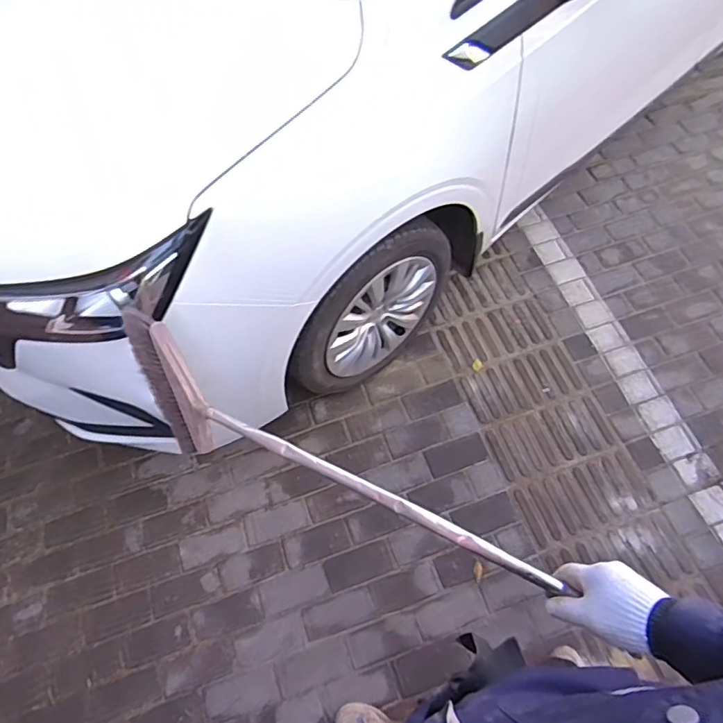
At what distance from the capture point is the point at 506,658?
1.595 feet

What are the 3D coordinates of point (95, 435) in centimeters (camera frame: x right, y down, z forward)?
(-72.1, 20.0, 143.3)

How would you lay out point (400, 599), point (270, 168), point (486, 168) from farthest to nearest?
point (400, 599) > point (486, 168) > point (270, 168)

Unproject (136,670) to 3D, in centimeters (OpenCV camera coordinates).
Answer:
(-60.4, 82.9, 142.0)

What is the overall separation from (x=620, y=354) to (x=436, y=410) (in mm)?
632

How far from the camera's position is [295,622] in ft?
4.732

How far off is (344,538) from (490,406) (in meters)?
0.614

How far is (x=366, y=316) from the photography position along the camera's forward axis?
1484mm

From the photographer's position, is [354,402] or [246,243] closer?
[246,243]

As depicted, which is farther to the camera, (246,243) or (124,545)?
(124,545)

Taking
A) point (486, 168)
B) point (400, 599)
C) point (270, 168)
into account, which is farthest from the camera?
point (400, 599)

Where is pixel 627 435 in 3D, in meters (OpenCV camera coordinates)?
(0.810, 0.225, 1.610)

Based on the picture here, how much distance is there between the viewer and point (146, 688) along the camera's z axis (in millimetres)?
1402

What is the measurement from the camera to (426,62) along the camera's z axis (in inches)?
41.03

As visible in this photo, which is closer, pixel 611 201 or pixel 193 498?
pixel 193 498

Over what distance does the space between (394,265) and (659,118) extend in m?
1.527

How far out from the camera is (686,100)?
88.94 inches

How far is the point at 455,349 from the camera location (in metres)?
1.768

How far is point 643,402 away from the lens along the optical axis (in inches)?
64.78

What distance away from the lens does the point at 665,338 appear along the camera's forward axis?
174.2 cm

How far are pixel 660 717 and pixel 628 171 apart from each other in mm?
2203

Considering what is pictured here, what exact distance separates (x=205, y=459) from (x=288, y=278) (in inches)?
31.59

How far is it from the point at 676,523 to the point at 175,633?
1.432m
